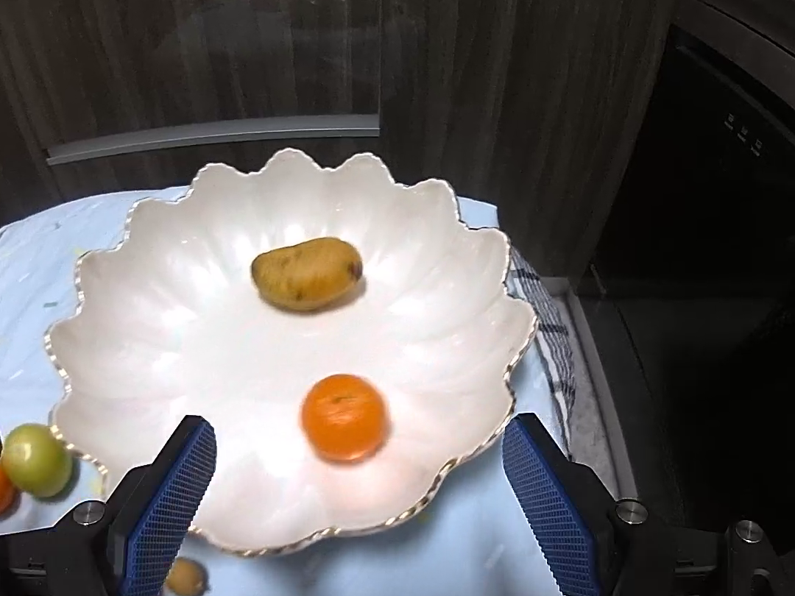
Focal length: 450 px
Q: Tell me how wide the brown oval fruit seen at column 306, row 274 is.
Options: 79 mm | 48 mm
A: 48 mm
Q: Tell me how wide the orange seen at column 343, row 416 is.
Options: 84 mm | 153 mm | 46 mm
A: 46 mm
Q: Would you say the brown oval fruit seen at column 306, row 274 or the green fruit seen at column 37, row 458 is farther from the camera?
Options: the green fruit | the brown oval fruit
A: the brown oval fruit
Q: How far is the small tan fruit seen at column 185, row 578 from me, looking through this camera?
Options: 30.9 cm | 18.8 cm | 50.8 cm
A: 18.8 cm
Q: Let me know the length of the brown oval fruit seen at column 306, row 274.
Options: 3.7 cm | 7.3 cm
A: 7.3 cm
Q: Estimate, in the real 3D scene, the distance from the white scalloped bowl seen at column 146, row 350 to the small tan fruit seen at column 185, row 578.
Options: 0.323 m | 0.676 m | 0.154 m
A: 0.154 m
